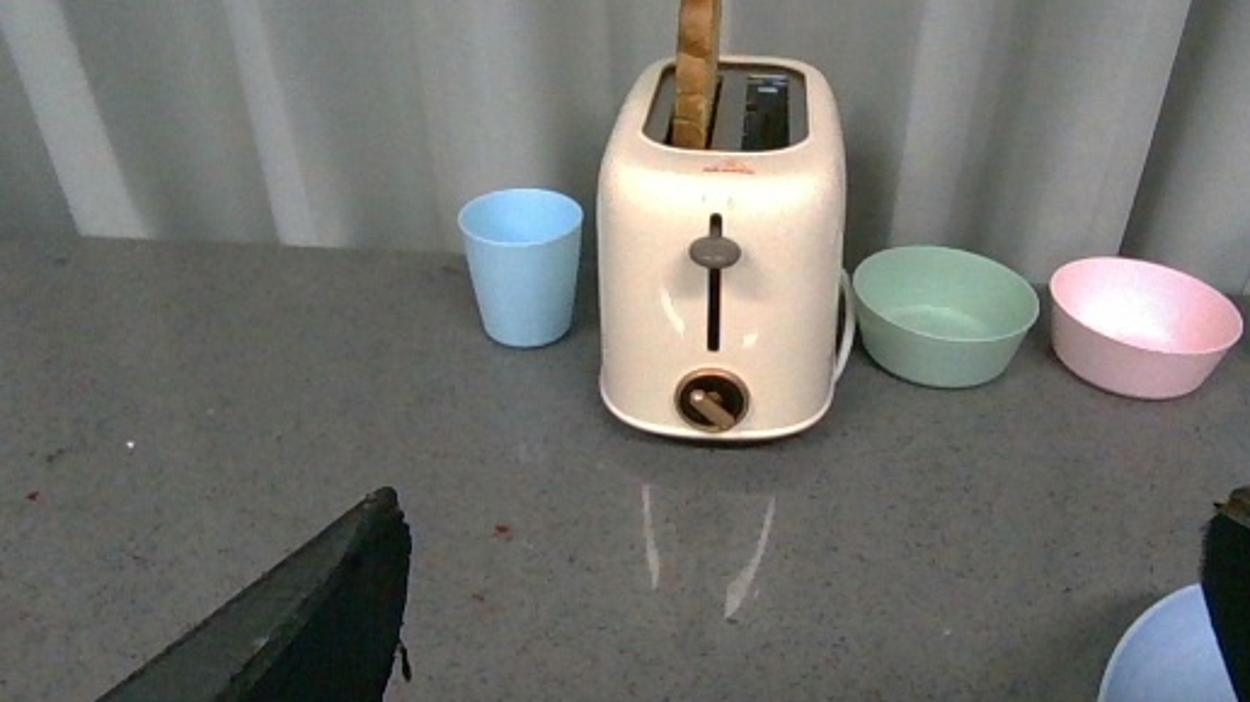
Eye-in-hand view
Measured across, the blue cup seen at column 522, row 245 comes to 67 mm.
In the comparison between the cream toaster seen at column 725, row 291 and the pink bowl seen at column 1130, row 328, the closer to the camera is the cream toaster.
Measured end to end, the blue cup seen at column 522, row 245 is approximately 109 mm.
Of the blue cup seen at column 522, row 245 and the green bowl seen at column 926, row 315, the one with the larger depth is the green bowl.
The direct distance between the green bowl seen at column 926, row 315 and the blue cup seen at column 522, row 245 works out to 292 mm.
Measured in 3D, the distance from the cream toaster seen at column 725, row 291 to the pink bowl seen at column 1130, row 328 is 347 mm.
